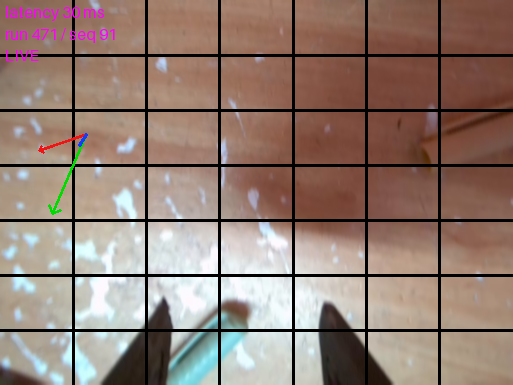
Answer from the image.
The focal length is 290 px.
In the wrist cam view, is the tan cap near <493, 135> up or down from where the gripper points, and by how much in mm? Up 38 millimeters.
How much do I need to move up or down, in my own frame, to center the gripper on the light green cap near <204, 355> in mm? Down 67 millimeters.
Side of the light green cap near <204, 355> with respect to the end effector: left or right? Left.
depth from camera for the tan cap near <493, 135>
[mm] Roughly 126 millimeters.
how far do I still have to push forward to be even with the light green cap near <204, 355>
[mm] Roughly 29 millimeters.
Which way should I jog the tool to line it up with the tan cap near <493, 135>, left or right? Right.
